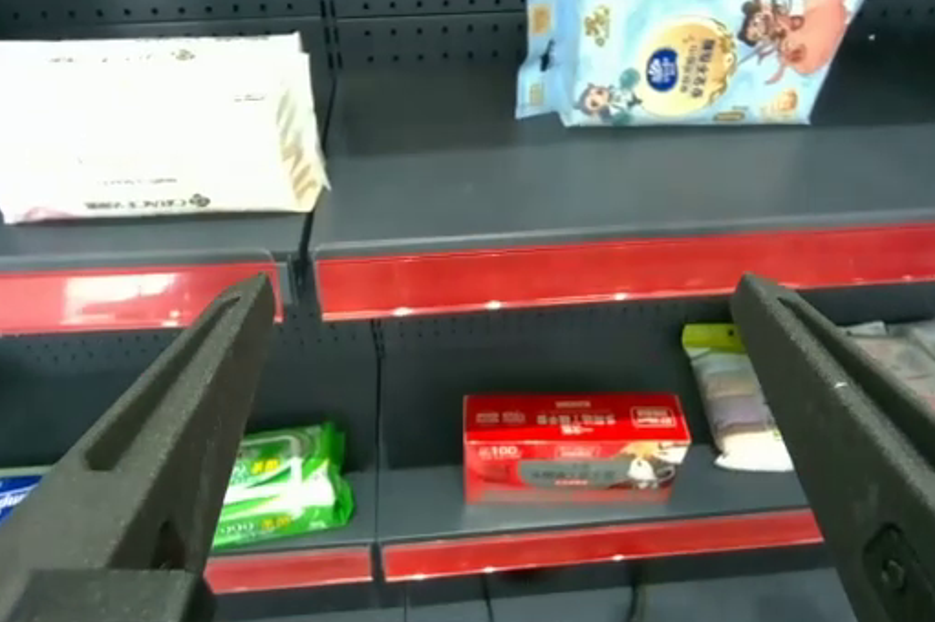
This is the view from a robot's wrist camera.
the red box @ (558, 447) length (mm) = 234
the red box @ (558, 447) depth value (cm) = 64
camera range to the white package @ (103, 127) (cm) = 37
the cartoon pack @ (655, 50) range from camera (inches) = 18
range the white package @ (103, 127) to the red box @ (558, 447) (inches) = 19
